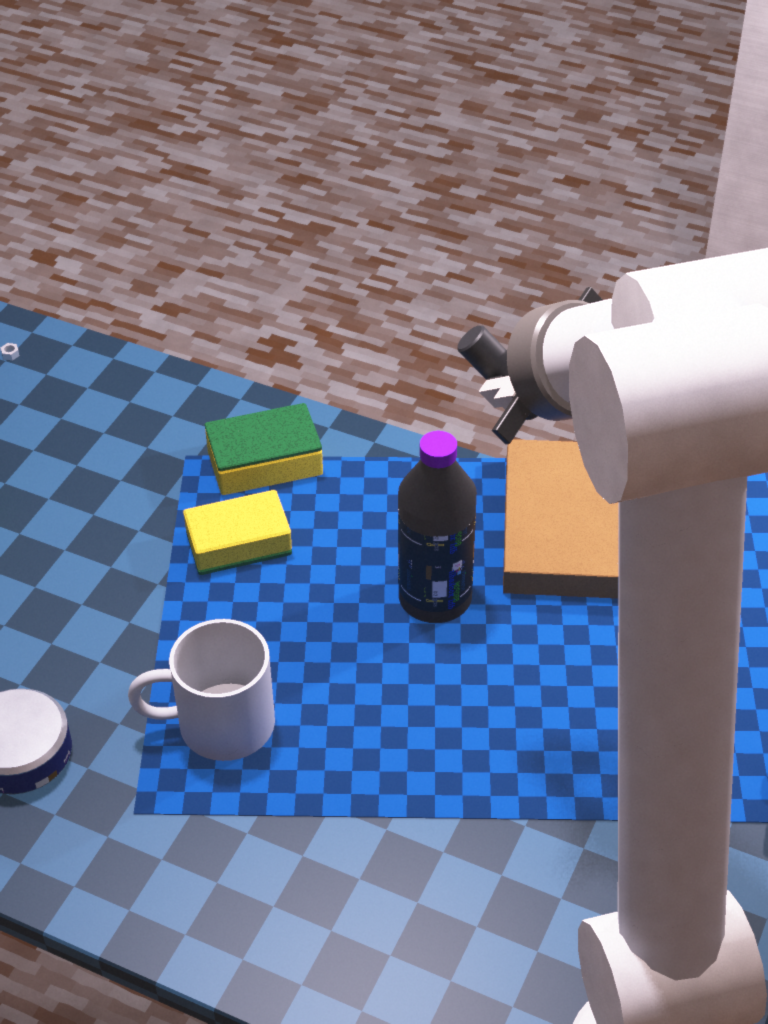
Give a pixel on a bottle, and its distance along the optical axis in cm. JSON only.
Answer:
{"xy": [436, 533], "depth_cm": 138.4}

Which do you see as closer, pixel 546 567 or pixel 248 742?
pixel 248 742

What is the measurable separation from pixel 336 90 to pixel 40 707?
2.27m

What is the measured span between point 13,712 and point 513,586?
1.442 ft

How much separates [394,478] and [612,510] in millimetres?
210

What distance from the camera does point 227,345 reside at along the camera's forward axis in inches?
112.39

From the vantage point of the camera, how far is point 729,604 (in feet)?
2.93

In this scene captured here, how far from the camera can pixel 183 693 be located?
1.32 m

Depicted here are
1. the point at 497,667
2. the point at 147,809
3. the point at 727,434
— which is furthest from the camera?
the point at 497,667

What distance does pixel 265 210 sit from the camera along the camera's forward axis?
3.12 meters

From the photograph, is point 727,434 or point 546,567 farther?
point 546,567

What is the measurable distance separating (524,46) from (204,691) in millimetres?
2403

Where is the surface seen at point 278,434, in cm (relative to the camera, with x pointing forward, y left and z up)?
(157.6, 9.8, 7.2)

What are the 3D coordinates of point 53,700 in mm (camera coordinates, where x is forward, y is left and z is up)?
(1373, 268, -153)

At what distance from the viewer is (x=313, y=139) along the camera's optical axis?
3271mm

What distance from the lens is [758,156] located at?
8.525 ft

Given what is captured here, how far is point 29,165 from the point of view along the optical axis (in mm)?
3219

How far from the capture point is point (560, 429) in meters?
2.71
